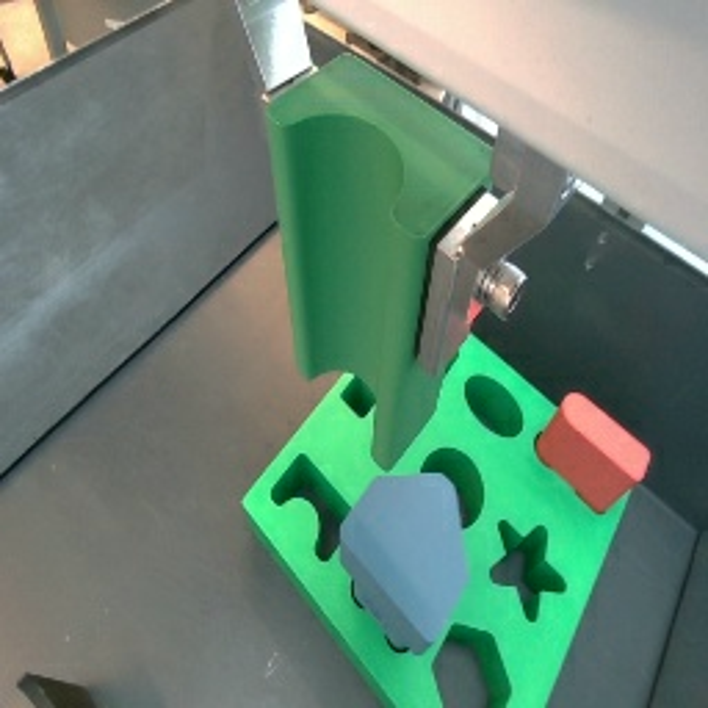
In this picture, how far from the camera is point column 250, row 266 in inches? Roughly is fine. Format: JSON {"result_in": 20}
I'm checking: point column 501, row 529 further than 20 in from the camera? Format: JSON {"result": false}
does point column 134, row 316 exceed 30 in in distance from the camera
Format: JSON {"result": false}
does point column 51, row 474 exceed 22 in in distance from the camera
Format: JSON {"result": false}
